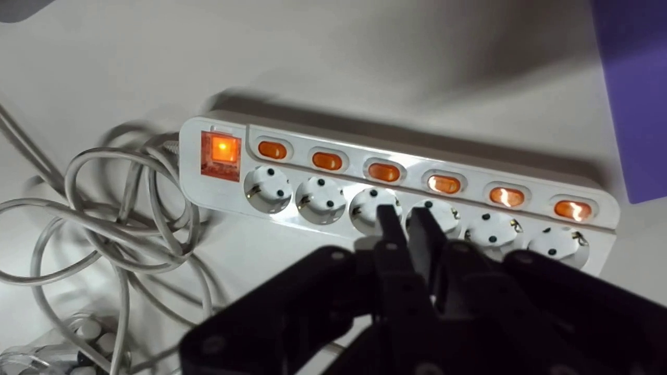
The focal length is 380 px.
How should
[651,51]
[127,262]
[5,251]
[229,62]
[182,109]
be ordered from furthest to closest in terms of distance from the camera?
1. [5,251]
2. [127,262]
3. [182,109]
4. [229,62]
5. [651,51]

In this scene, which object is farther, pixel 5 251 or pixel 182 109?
pixel 5 251

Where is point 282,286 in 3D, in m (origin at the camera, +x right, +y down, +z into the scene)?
(-0.015, 0.027, 0.104)

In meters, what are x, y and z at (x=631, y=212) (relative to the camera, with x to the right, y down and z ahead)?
(0.216, 0.017, 0.280)

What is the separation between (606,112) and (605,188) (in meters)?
0.06

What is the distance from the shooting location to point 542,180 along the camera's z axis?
252 millimetres

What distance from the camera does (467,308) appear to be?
0.10m

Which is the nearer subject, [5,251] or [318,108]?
[318,108]

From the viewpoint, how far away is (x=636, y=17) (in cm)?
24.1

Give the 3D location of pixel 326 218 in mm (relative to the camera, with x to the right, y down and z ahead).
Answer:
(-7, 23, 300)

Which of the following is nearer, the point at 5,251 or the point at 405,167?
the point at 405,167

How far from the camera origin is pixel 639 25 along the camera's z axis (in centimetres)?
24.2

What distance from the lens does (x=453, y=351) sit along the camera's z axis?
79 mm

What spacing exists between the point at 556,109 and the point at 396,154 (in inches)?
4.59

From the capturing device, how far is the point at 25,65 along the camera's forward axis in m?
0.35

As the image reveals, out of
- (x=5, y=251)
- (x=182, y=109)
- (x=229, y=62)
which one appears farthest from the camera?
(x=5, y=251)

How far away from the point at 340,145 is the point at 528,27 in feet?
0.49

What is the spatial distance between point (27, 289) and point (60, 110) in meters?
0.23

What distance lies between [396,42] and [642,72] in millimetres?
161

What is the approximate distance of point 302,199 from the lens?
1.001 feet

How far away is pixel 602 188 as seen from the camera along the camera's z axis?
0.25m

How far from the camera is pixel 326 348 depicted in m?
0.12

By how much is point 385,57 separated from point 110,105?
0.817 ft
